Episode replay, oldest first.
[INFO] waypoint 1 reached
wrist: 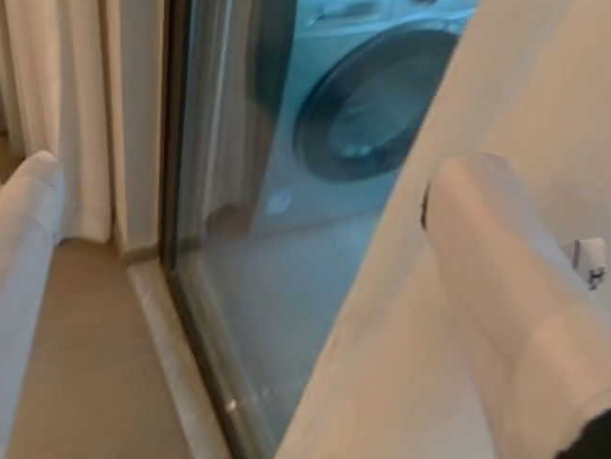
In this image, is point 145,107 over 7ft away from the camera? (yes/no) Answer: no
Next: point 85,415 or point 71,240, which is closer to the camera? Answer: point 85,415
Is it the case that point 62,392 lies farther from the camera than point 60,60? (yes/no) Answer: yes
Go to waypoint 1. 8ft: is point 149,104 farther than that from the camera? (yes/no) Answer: no
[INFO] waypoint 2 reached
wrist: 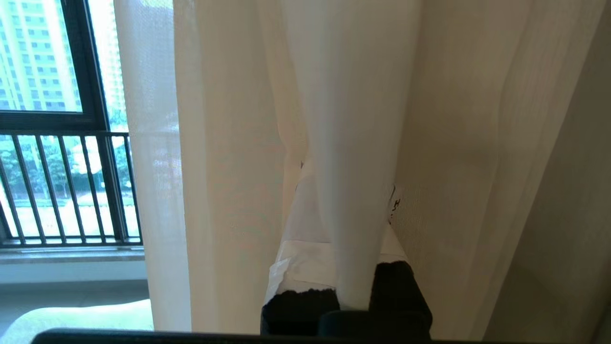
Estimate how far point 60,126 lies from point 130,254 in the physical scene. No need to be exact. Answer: about 3ft
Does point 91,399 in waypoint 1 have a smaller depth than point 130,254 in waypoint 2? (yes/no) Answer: yes
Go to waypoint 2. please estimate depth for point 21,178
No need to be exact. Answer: about 6ft
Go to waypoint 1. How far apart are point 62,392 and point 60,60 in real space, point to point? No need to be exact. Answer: about 3ft
